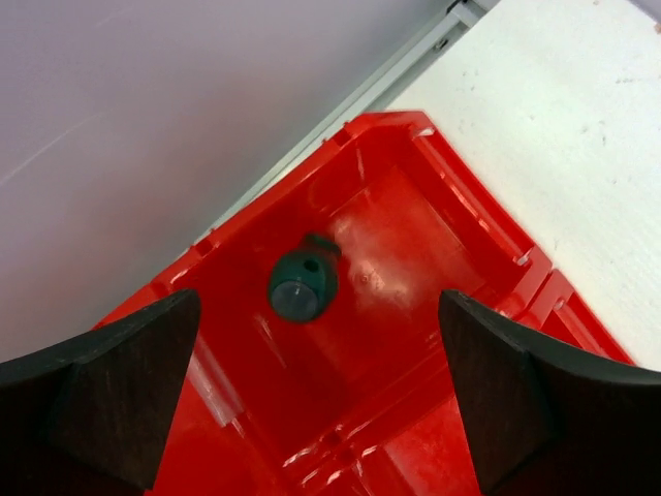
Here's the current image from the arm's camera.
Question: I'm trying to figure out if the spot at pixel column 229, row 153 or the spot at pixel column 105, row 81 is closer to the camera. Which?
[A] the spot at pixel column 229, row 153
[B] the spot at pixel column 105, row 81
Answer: B

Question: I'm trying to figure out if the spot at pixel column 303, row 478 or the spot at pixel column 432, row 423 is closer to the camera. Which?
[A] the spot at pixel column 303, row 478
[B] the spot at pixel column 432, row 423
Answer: A

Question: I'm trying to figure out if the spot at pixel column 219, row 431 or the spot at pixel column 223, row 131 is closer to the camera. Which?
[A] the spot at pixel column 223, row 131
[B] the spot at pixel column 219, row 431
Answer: B

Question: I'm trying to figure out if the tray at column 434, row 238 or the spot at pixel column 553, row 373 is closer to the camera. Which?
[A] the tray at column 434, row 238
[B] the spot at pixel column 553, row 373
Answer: B

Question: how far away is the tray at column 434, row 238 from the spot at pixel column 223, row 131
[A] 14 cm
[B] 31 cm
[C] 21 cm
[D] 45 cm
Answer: A

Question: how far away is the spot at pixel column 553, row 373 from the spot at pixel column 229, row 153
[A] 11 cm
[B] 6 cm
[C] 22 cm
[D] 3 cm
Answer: C

